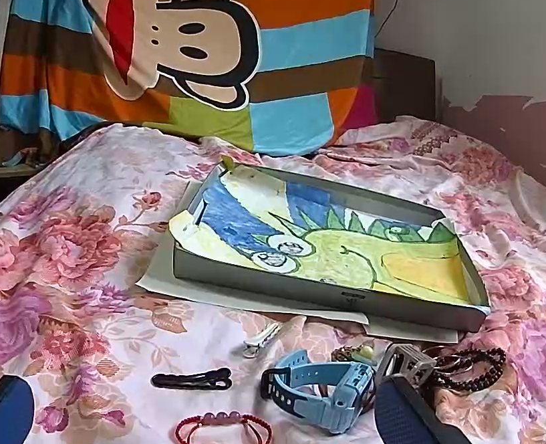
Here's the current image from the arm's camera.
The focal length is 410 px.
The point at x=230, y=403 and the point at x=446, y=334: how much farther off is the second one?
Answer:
Estimated 130 mm.
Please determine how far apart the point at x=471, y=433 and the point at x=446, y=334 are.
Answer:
166 mm or so.
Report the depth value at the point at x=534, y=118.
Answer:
1296 mm, roughly.
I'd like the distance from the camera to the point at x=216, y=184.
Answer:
The point at x=216, y=184 sits about 561 mm away.
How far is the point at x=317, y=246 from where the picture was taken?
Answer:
Depth: 497 mm.
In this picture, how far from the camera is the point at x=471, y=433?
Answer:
234 mm, roughly.
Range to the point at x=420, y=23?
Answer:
It's roughly 1865 mm from the lens.
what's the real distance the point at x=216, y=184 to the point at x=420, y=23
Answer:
It comes to 1849 mm.
